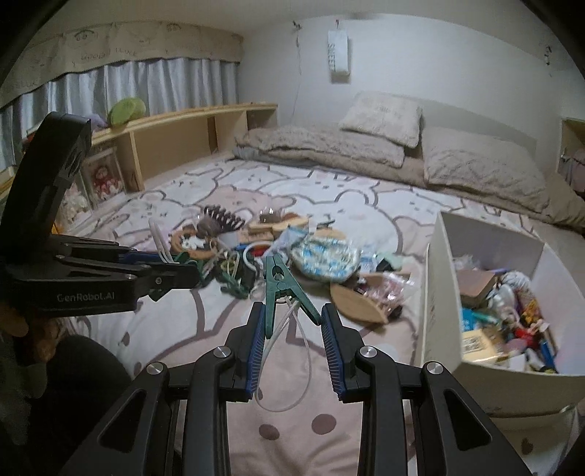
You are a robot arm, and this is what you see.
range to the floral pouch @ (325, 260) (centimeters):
35.0
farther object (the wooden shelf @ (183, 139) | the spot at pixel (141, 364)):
wooden shelf @ (183, 139)
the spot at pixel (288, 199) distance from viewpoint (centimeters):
68.4
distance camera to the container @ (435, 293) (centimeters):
23.0
